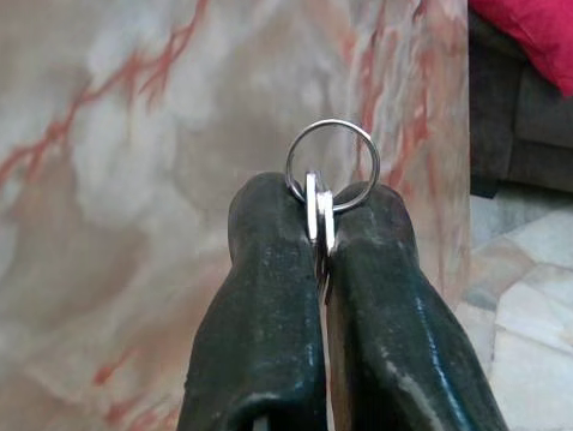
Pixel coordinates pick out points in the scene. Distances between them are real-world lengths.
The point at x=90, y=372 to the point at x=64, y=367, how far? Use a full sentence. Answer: A string stretched from the point at x=90, y=372 to the point at x=64, y=367 would measure 1.4 cm.
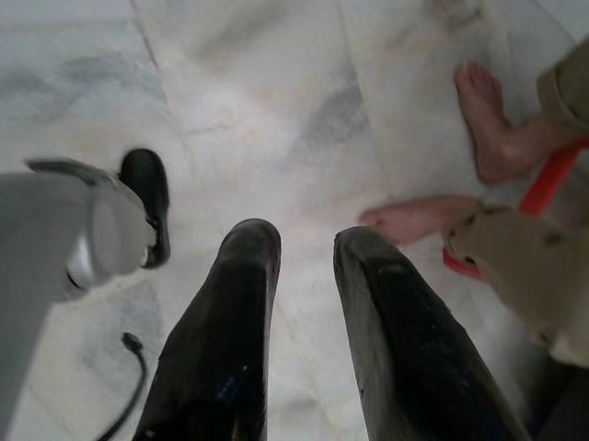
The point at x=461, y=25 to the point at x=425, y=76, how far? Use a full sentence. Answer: A string stretched from the point at x=461, y=25 to the point at x=425, y=76 would measure 10.7 cm.
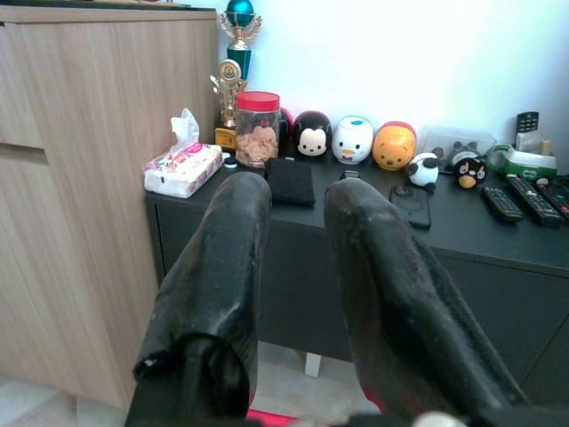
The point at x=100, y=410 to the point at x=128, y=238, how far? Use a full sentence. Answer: A string stretched from the point at x=100, y=410 to the point at x=128, y=238 would measure 50.5 cm.
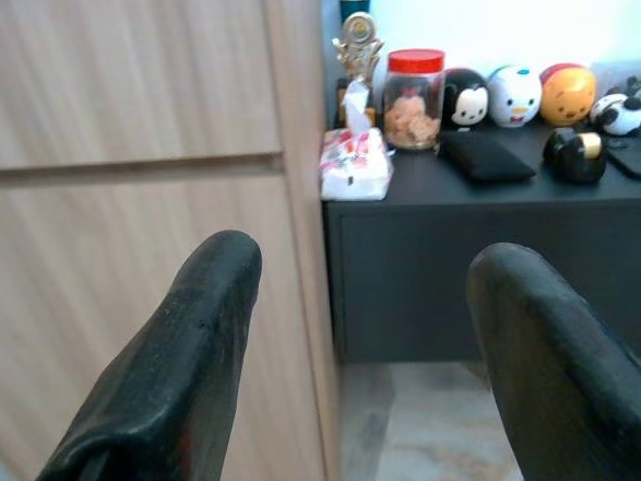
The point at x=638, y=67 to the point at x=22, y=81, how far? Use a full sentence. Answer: A string stretched from the point at x=638, y=67 to the point at x=22, y=81 would measure 106.3 cm.
